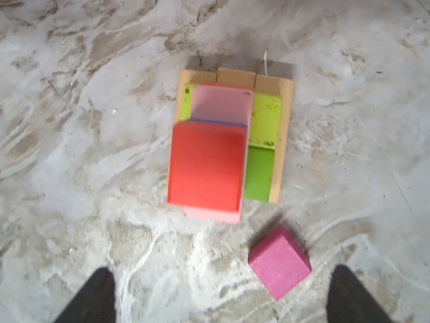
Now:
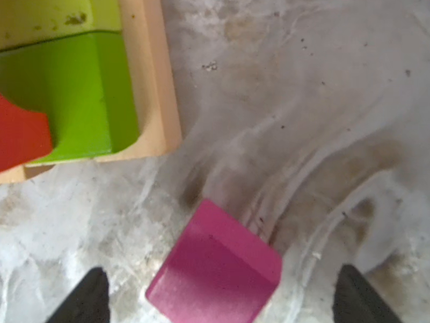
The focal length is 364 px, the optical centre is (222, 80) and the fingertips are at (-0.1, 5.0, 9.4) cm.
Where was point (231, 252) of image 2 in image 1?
[292, 252]
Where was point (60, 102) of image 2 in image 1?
[250, 174]
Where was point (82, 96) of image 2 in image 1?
[262, 175]
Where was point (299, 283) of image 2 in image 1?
[313, 273]
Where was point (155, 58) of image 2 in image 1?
[281, 157]
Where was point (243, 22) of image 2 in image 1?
[321, 151]
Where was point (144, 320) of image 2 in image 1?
[230, 275]
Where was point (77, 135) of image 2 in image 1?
[252, 190]
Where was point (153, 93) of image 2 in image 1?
[277, 174]
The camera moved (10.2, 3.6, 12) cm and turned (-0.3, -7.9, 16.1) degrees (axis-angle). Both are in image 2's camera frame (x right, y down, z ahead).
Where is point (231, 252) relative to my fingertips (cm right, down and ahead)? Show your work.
In image 1: (292, 252)
Lens distortion: small
With the camera's turn undone = (292, 252) rotated by (0.3, 7.9, -16.1) degrees = (393, 223)
Disparity in x = 393 - 231 = 162 px
Pixels from centre = 393 - 222 = 171 px
Depth = (focal length * move right - pixels from centre * move ahead) / disparity = (364 * 10.2 - 171 * 12) / 162 = (3712.8 - 2052) / 162 = 1660.8 / 162 = 10.3 cm
Right of the camera ~ 0.3 cm
Down from the camera ~ 4.5 cm
From the fingertips = (right, down, depth) - fingertips = (0.3, 4.5, 10.3) - (-0.1, 5.0, 9.4) = (0.4, -0.5, 0.9) cm
Between the fingers? maybe
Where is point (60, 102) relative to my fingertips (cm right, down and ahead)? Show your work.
In image 1: (250, 174)
Lens distortion: small
With the camera's turn undone = (250, 174) rotated by (0.3, 7.9, -16.1) degrees = (326, 155)
Disparity in x = 326 - 60 = 266 px
Pixels from centre = 326 - 222 = 104 px
Depth = (focal length * move right - pixels from centre * move ahead) / disparity = (364 * 10.2 - 104 * 12) / 266 = (3712.8 - 1248) / 266 = 2464.8 / 266 = 9.3 cm
Right of the camera = (x - centre x) * depth / focal length = (60 - 222) * 9.3 / 364 = -4.1 cm
Down from the camera = (y - centre y) * depth / focal length = (102 - 80) * 9.3 / 364 = 0.6 cm
From the fingertips = (right, down, depth) - fingertips = (-4.1, 0.6, 9.3) - (-0.1, 5.0, 9.4) = (-4.0, -4.4, -0.1) cm
Between the fingers? no
